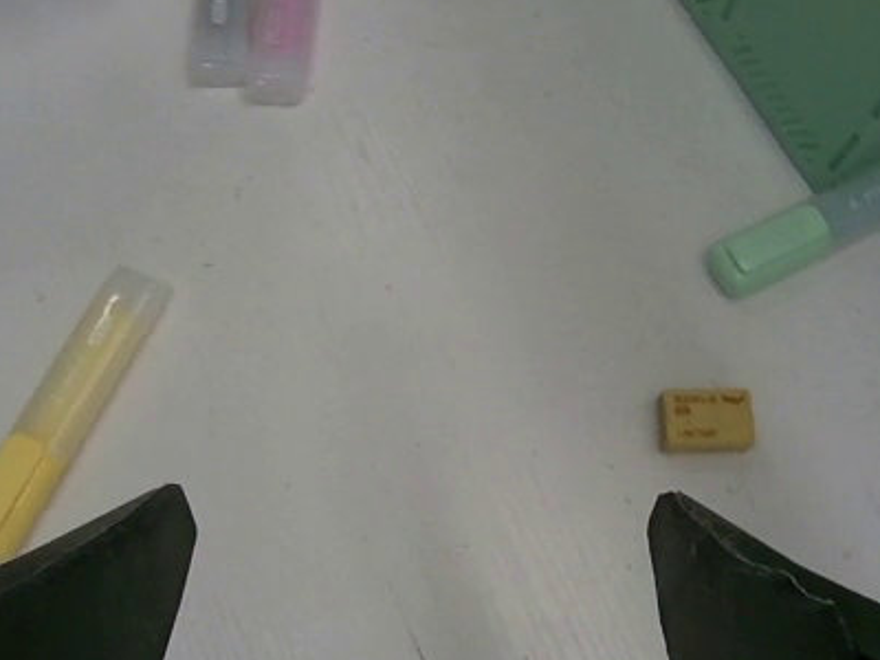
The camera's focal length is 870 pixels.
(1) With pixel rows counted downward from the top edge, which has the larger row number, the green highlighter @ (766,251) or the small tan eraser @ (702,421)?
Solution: the small tan eraser
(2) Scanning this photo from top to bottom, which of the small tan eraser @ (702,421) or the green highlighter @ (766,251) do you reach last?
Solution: the small tan eraser
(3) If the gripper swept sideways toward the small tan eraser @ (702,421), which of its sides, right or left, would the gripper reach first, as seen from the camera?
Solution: left
